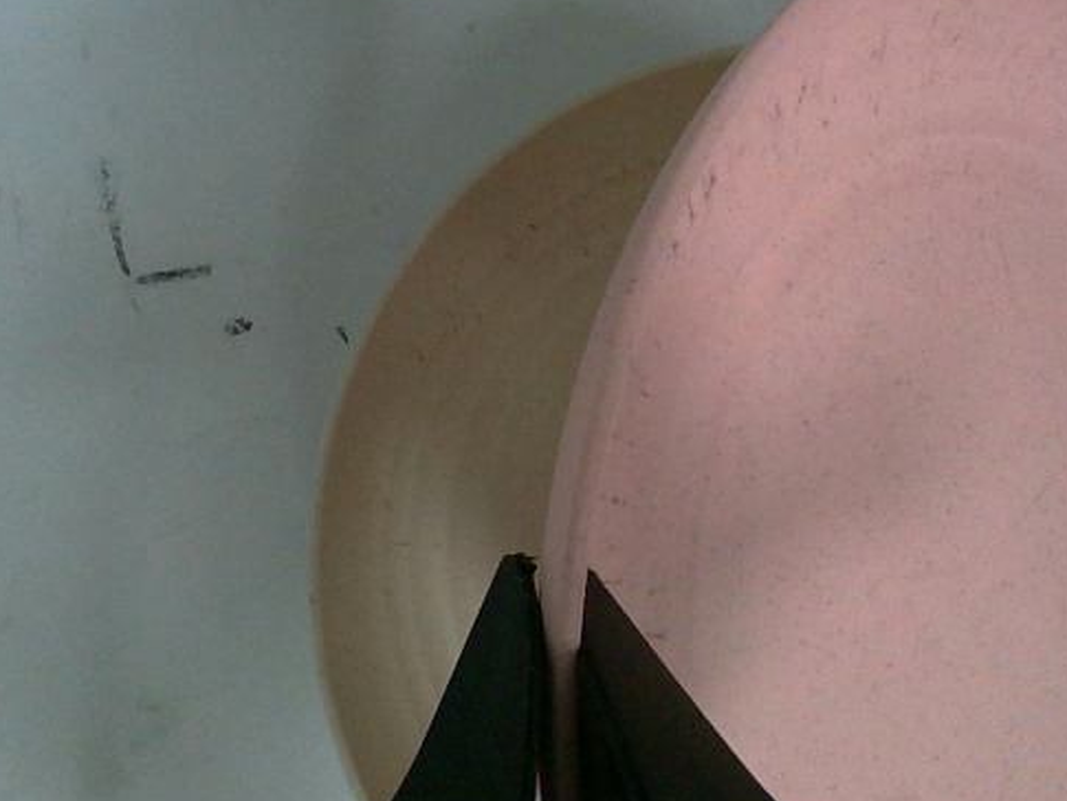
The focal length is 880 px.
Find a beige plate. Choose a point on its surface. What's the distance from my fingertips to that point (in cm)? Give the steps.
Where the fingertips would meet: at (522, 565), depth ≈ 10.2 cm
Beige plate: at (447, 478), depth ≈ 18.8 cm
Forward = object depth - fingertip depth = 18.8 - 10.2 = 8.6 cm
Right of the fingertips ≈ -0.8 cm
Down from the fingertips ≈ 0.0 cm
Total distance = √(forward² + right² + down²) = √(8.6² + (-0.8)² + 0.0²) = 8.6 cm
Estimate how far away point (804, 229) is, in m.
0.130
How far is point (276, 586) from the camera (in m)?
0.193
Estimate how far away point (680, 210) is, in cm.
11.4
